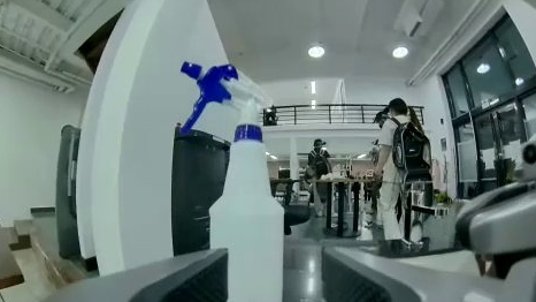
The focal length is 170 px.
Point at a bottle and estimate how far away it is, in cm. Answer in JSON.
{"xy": [246, 218], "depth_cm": 14.4}
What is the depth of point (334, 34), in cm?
490.8
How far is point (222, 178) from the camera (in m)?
1.240
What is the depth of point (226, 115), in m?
2.614
